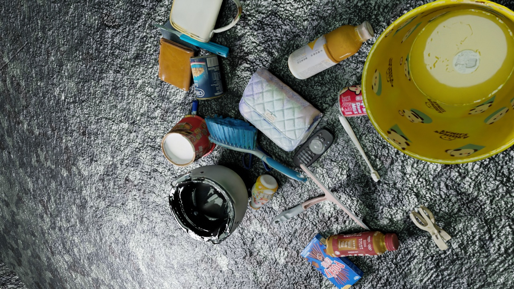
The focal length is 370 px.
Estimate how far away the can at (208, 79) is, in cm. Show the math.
Edges: (203, 55), (211, 98)
True size parallel to the image plane ≈ 11.7 cm
Apparent size = √((211 − 203)² + (98 − 55)²) = 44 px
Depth = focal length × true size / apparent size = 370 × 11.7 / 44 = 98.4 cm
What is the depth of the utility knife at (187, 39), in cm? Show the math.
Edges: (154, 25), (228, 51)
True size parallel to the image plane ≈ 20.9 cm
Apparent size = √((228 − 154)² + (51 − 25)²) = 78 px
Depth = focal length × true size / apparent size = 370 × 20.9 / 78 = 99.1 cm
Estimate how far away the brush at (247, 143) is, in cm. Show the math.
Edges: (209, 135), (307, 179)
True size parallel to the image plane ≈ 28.8 cm
Apparent size = √((307 − 209)² + (179 − 135)²) = 107 px
Depth = focal length × true size / apparent size = 370 × 28.8 / 107 = 99.6 cm
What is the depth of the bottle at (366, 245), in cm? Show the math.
Edges: (326, 246), (398, 241)
True size parallel to the image plane ≈ 18.2 cm
Apparent size = √((398 − 326)² + (246 − 241)²) = 72 px
Depth = focal length × true size / apparent size = 370 × 18.2 / 72 = 93.5 cm
